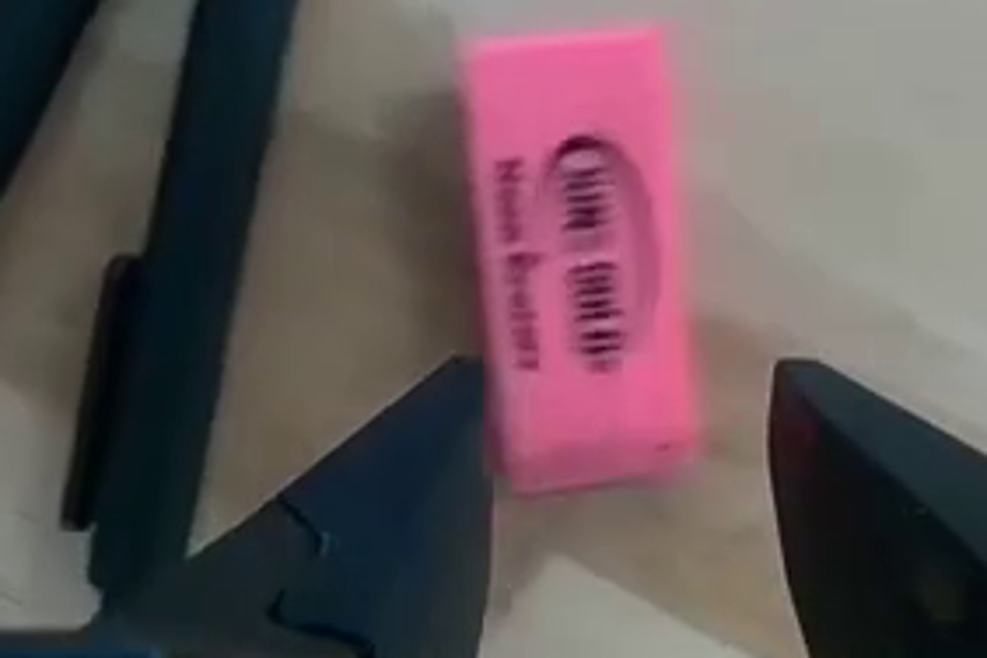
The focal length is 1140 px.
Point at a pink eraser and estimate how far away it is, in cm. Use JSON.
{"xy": [575, 253], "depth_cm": 11.9}
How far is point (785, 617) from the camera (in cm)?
13.5
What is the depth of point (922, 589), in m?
0.074
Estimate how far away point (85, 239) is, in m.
0.118
